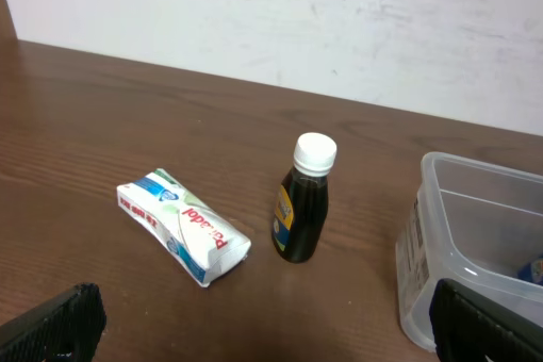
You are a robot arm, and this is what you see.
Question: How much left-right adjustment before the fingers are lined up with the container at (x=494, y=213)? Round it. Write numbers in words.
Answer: right: twenty centimetres

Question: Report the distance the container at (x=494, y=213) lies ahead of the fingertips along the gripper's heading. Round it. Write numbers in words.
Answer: eighteen centimetres

